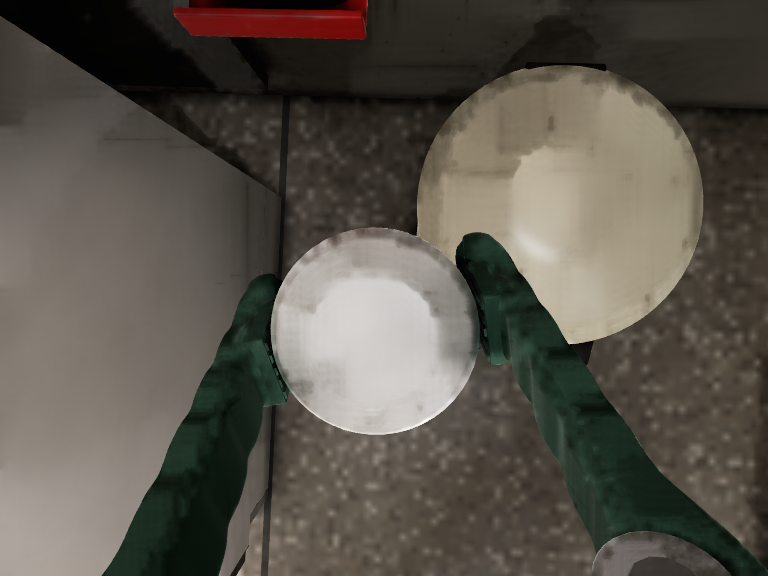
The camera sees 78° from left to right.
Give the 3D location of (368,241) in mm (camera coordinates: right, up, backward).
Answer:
(-4, 13, -132)

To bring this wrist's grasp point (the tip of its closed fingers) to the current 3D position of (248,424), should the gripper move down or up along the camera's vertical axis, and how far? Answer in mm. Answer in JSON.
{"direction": "down", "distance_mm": 34}

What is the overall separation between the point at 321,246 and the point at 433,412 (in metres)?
0.057

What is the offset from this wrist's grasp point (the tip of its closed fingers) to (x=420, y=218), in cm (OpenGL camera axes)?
(3.5, 6.5, -25.2)

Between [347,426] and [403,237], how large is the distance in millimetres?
57

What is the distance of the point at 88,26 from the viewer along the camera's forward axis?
54.0 cm

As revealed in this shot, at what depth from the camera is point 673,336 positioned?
766 mm

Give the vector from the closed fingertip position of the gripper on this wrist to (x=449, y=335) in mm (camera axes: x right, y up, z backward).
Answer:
(21, -10, 46)

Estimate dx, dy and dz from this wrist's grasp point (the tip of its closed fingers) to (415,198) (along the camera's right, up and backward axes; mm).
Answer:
(55, 150, -610)

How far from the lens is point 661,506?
73 mm

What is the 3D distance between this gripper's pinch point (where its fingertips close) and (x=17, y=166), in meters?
0.234

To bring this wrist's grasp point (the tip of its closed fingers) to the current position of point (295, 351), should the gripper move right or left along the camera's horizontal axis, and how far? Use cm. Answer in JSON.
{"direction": "left", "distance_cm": 2.2}

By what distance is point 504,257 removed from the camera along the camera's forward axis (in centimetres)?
15.6

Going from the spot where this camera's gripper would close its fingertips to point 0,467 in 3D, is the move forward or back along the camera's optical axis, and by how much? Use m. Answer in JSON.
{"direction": "forward", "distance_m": 0.090}

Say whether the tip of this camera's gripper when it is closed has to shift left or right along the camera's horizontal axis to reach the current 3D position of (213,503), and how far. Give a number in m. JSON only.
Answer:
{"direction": "left", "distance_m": 0.035}

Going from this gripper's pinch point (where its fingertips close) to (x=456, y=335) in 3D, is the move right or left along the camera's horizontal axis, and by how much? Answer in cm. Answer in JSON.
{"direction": "right", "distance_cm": 2.3}

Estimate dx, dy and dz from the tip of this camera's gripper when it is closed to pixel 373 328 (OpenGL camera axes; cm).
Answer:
(0.0, -0.8, 4.6)

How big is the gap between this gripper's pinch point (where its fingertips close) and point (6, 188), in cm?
22.8

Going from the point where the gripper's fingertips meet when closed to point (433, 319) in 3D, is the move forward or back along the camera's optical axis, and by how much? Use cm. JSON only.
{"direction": "back", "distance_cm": 4.7}

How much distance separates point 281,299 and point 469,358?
56 mm
